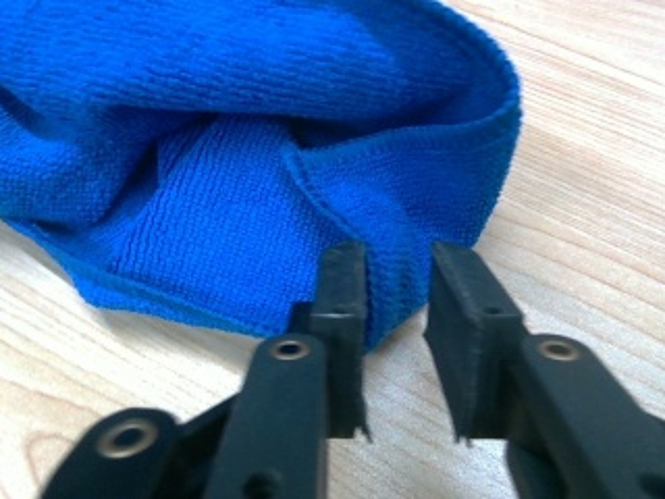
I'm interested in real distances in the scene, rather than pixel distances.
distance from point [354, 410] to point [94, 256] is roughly 0.087 meters
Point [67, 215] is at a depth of 0.126 meters.
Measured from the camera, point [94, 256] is 0.123 meters away.
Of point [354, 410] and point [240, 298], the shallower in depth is point [354, 410].
